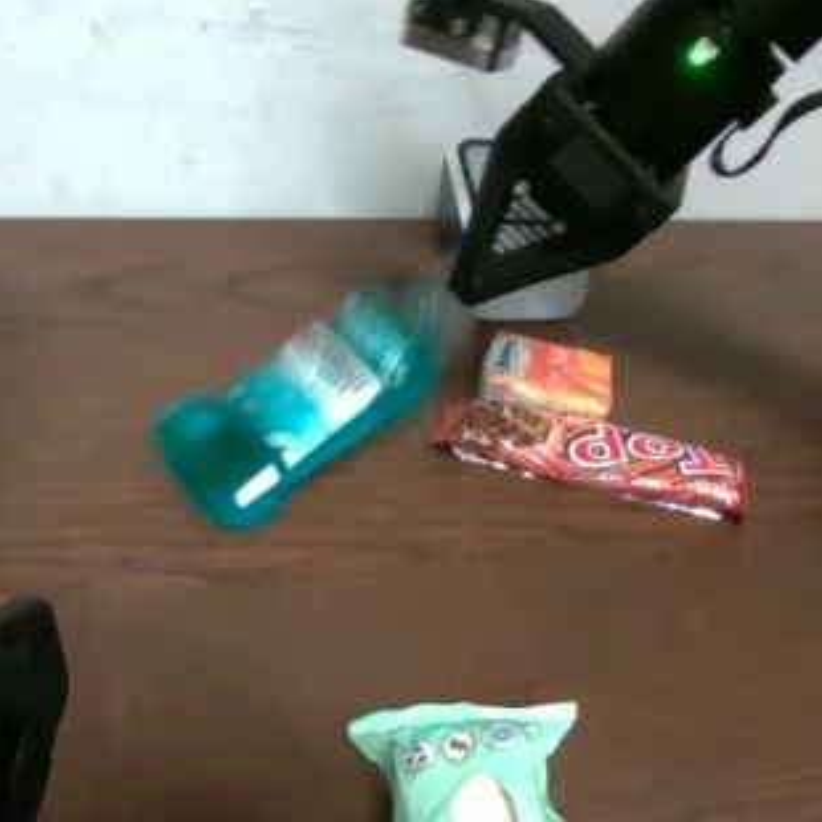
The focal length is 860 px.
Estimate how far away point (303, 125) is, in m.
0.631
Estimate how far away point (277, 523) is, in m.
0.414
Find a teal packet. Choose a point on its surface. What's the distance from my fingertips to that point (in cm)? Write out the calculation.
Where the fingertips would meet: at (458, 650), depth ≈ 9.5 cm
Teal packet: at (253, 436), depth ≈ 40.7 cm
Ahead = object depth - fingertip depth = 40.7 - 9.5 = 31.2 cm
Right of the fingertips ≈ -10.0 cm
Down from the fingertips ≈ 0.9 cm
Straight-line distance = √(ahead² + right² + down²) = √(31.2² + (-10.0)² + 0.9²) = 32.8 cm
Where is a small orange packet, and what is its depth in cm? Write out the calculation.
Position in the image: (547, 375)
Edges: (484, 363), (611, 389)
Span in the image = √((611 - 484)² + (389 - 363)²) = 130 px
True span ≈ 7.7 cm
Distance = focal length · true span / span in the image = 860 · 7.7 / 130 = 50.9 cm
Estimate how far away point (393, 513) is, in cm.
43.0
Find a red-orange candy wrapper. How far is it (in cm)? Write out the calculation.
Position in the image: (563, 449)
Edges: (443, 420), (742, 490)
Span in the image = √((742 - 443)² + (490 - 420)²) = 307 px
True span ≈ 16.8 cm
Distance = focal length · true span / span in the image = 860 · 16.8 / 307 = 47.1 cm
